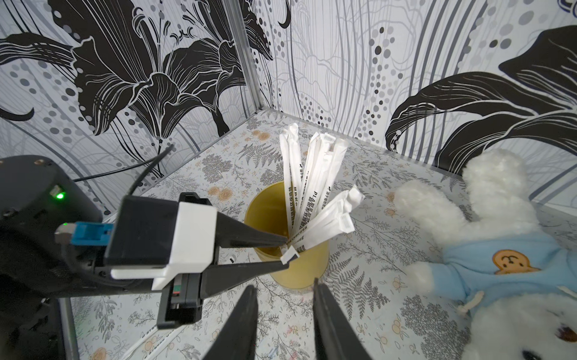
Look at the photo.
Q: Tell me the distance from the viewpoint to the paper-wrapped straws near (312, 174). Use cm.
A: ~27.0 cm
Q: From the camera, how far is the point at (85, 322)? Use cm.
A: ~37.9 cm
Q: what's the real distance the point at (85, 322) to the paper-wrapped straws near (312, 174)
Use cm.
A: ~49.8 cm
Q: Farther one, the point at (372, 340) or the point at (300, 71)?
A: the point at (300, 71)
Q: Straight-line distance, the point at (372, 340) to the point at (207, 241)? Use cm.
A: ~31.2 cm
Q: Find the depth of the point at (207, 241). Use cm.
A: ~10.7 cm
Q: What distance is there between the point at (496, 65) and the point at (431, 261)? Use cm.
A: ~32.3 cm
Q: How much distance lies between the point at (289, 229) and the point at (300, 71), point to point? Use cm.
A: ~48.9 cm
